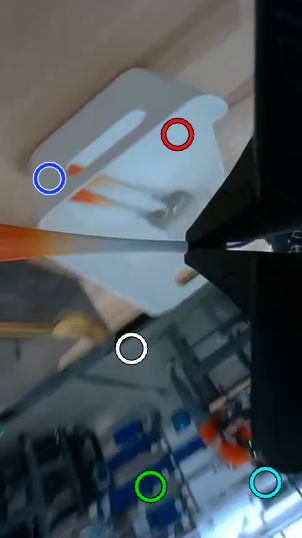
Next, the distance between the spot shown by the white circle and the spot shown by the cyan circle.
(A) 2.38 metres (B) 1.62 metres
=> A
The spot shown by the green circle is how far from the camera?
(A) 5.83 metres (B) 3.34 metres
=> B
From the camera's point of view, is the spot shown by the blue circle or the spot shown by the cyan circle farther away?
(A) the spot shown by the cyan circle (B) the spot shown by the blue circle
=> A
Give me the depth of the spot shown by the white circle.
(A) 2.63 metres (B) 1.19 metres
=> A
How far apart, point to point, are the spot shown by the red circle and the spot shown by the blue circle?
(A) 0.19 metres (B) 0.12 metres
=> B
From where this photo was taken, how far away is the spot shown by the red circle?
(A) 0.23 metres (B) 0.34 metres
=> A
